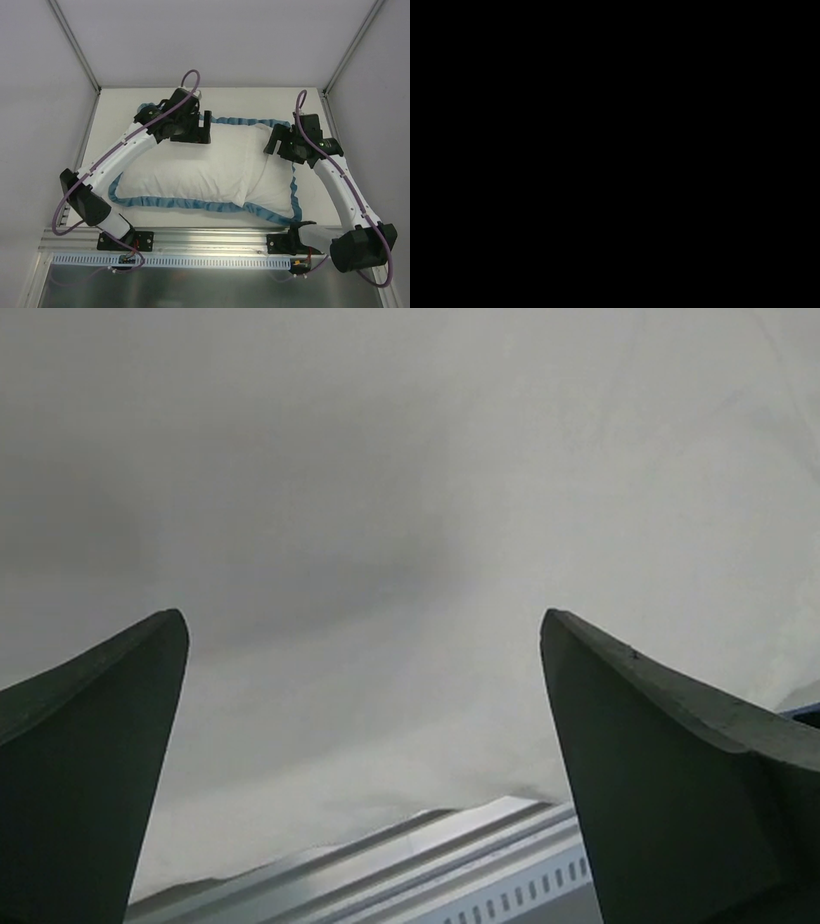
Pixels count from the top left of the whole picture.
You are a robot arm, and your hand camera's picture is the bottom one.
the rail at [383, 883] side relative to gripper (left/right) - Right.
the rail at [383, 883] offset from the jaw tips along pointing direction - 3.1 cm.
